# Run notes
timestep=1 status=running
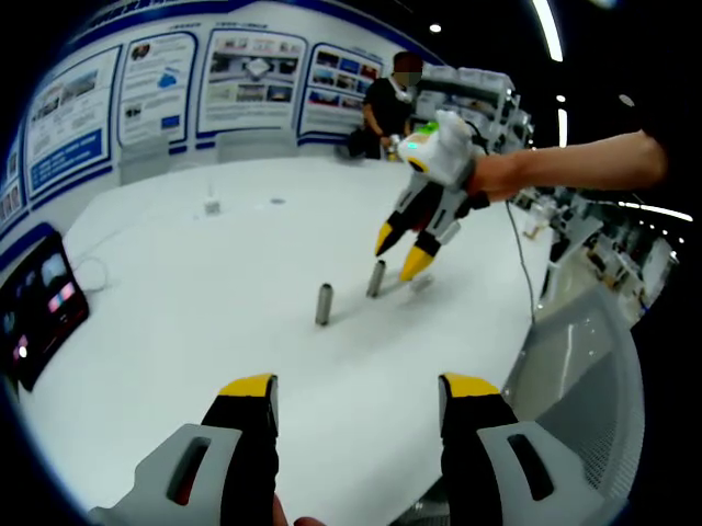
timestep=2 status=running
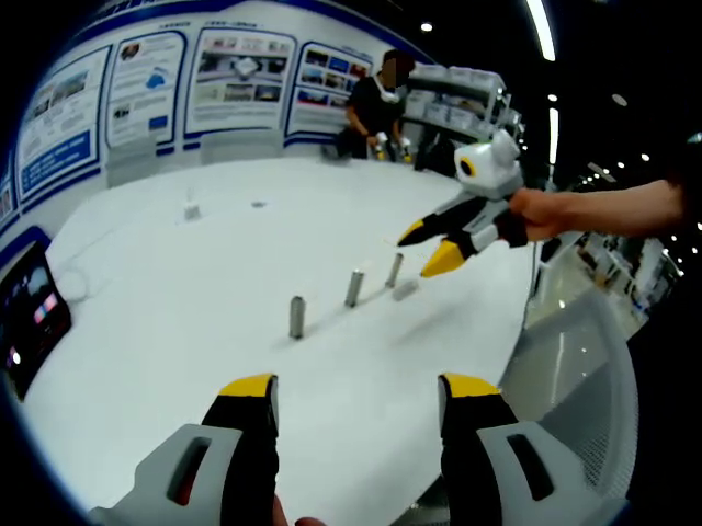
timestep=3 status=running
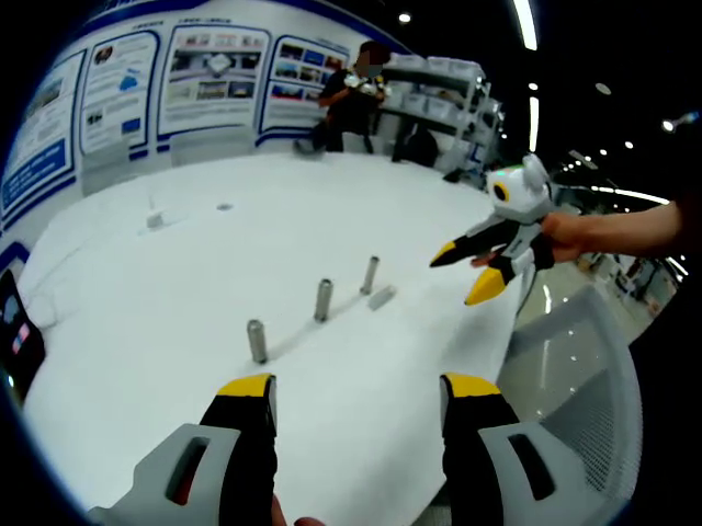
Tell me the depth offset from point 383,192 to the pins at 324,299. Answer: -519mm
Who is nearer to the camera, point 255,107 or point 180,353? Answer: Point 180,353
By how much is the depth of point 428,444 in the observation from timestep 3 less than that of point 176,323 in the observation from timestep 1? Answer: 51mm
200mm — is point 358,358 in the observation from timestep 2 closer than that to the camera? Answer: No
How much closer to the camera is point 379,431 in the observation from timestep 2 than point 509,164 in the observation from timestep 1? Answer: 38mm
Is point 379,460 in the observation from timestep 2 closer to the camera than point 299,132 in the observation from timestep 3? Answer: Yes
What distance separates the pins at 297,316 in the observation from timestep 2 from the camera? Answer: 227mm
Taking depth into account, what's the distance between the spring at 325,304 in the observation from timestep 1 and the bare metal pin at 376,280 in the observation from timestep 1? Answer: 88mm
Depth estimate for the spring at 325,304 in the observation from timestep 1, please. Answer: 247mm
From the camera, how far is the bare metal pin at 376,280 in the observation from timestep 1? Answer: 307mm
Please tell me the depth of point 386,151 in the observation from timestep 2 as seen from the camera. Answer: 1524mm
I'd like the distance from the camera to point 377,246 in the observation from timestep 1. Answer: 314mm
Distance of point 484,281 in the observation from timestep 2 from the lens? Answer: 438mm
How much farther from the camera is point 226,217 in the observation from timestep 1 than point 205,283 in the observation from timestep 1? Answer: 161mm
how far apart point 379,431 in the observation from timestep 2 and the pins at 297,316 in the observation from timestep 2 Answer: 140mm
